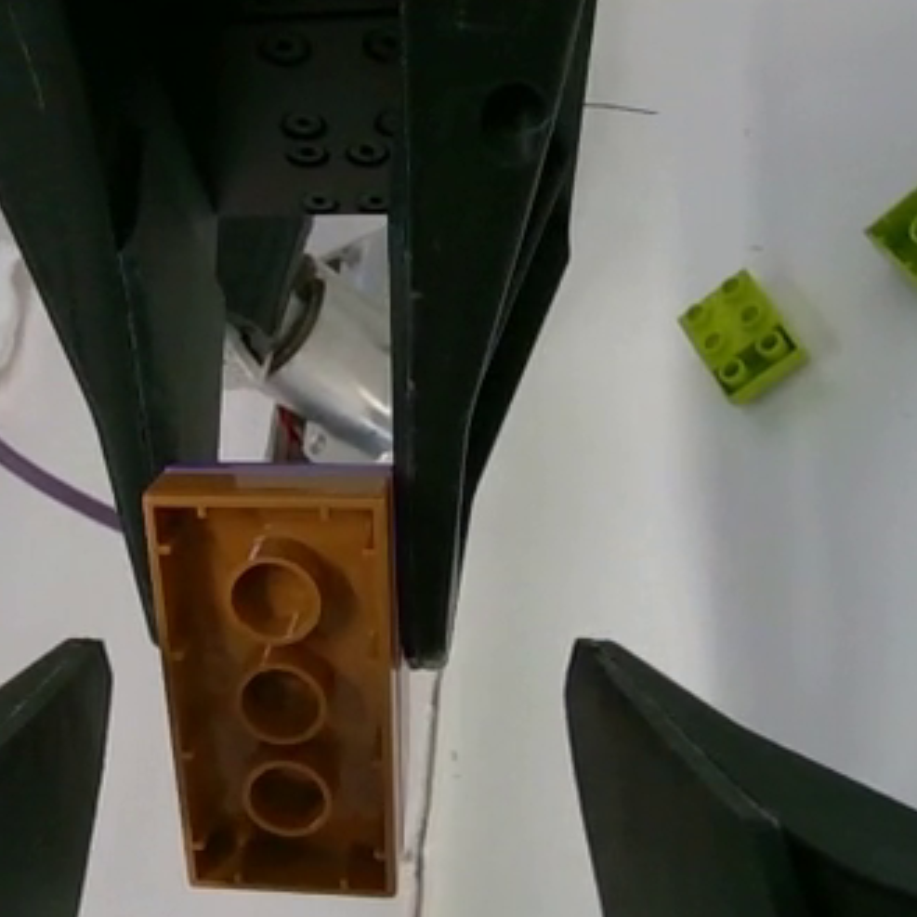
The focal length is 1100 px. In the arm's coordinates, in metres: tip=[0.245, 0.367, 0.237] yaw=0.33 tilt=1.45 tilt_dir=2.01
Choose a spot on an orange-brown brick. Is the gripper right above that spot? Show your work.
Orange-brown brick: pixel (277, 675)
Where the gripper would land: (337, 666)
Error right in the picture ≈ -0.010 m
Error up in the picture ≈ 0.001 m
Picture right, in the arm's axes = (cos(yaw), sin(yaw)) = (cos(0.33), sin(0.33)) = (0.946, 0.324)
Picture up, in the arm's axes = (-sin(yaw), cos(yaw)) = (-0.324, 0.946)
Move = error right × picture right + error up × picture up = -0.010 × (0.946, 0.324) + 0.001 × (-0.324, 0.946) = (-0.010, -0.002) m
Goal = tip + move = (0.245, 0.367) + (-0.010, -0.002) = (0.235, 0.365) m
Distance to move = √((-0.010)² + (-0.002)²) = 0.010 m
Lined up (within 0.02 m)? 0.010 < 0.02, so yes
